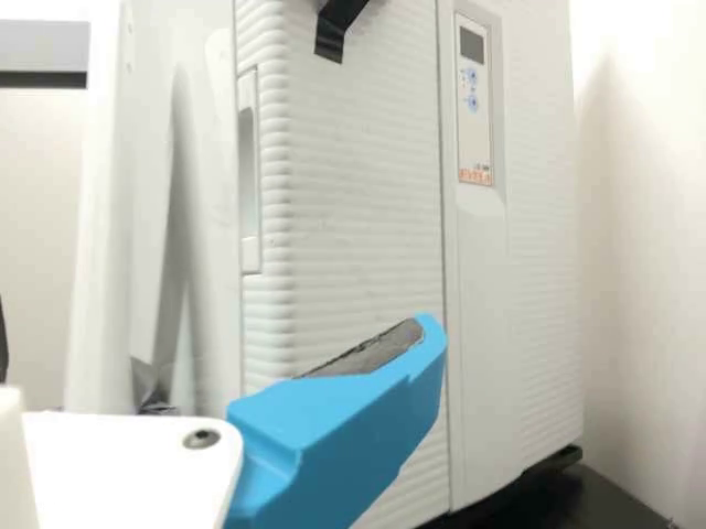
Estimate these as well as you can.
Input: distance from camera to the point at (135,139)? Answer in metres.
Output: That's 0.302 metres.
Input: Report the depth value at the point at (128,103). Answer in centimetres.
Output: Roughly 30.0 centimetres.
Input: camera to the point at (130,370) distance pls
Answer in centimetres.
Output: About 28.9 centimetres from the camera.
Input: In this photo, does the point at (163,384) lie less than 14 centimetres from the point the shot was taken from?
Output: Nope.
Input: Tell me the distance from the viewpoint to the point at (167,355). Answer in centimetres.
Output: Roughly 32.7 centimetres.
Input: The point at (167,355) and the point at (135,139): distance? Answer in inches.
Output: Best guess: 5.6 inches.
